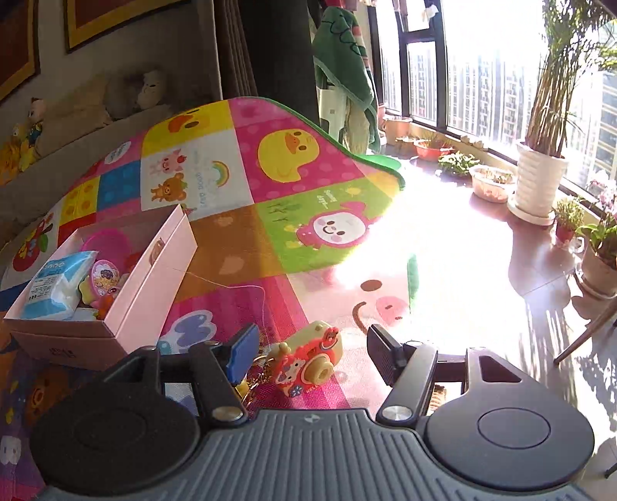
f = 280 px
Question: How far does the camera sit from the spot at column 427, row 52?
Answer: 209.4 cm.

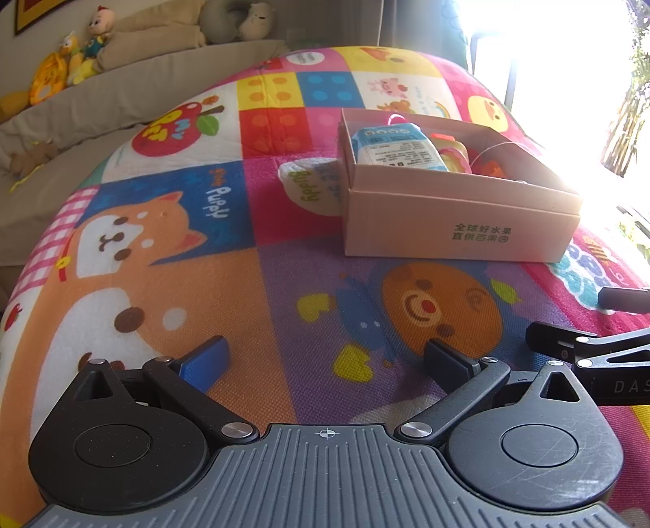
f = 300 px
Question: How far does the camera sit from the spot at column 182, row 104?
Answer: 41.1 cm.

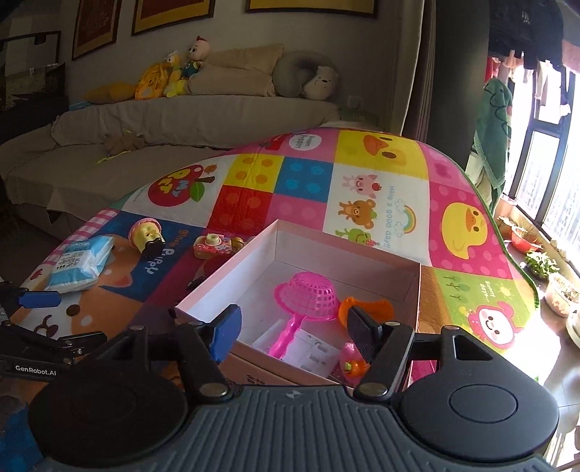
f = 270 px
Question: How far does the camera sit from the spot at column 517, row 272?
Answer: 41.6 cm.

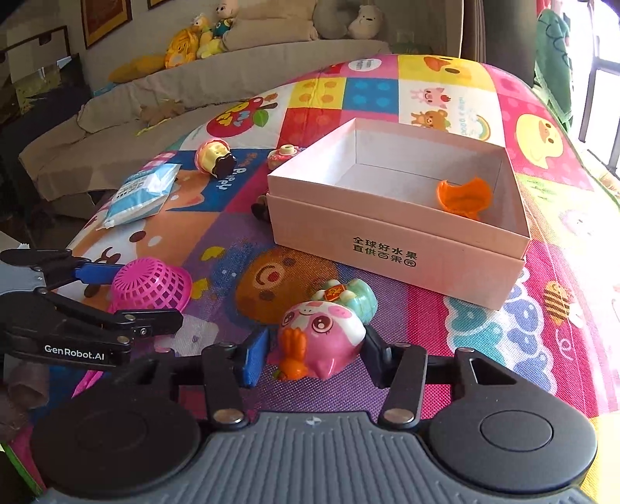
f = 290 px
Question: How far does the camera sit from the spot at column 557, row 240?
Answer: 24.9 cm.

